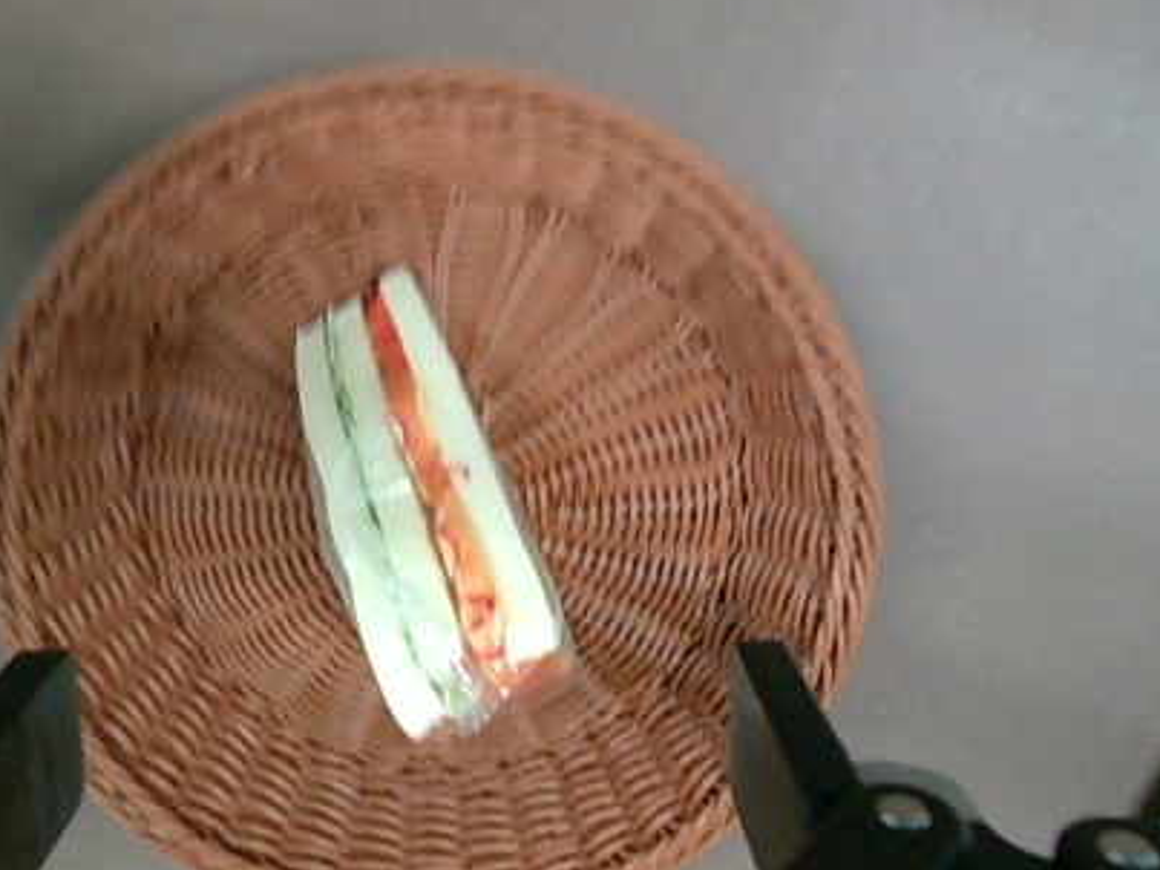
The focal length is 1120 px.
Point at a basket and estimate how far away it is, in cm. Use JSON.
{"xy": [200, 447], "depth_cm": 40.4}
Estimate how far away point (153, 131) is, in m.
0.398
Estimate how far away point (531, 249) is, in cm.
39.6
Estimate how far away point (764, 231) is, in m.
0.354
